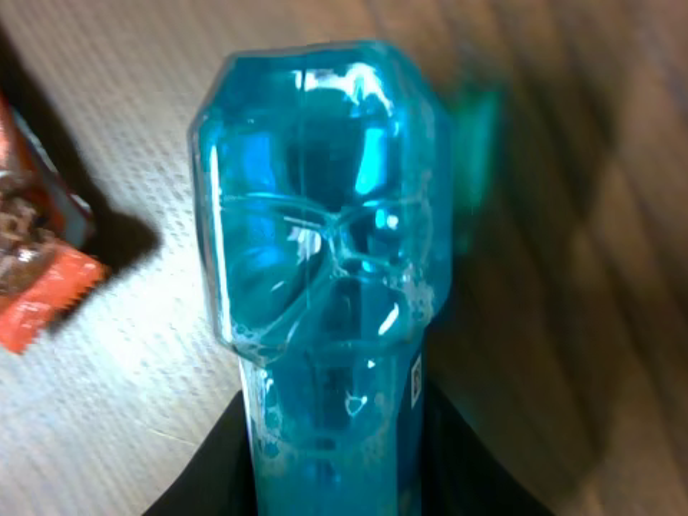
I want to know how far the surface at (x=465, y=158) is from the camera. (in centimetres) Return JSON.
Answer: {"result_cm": 11.3}
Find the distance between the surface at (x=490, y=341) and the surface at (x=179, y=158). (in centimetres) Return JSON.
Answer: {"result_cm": 9.6}
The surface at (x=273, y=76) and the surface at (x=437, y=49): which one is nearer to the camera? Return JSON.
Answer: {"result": "surface at (x=273, y=76)"}
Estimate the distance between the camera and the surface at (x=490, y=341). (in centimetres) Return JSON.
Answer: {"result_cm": 12.2}
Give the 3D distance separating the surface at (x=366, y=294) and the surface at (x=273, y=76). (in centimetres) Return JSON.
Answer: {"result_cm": 3.3}
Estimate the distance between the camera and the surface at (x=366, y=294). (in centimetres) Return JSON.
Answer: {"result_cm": 6.2}
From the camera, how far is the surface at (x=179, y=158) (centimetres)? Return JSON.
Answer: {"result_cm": 12.6}
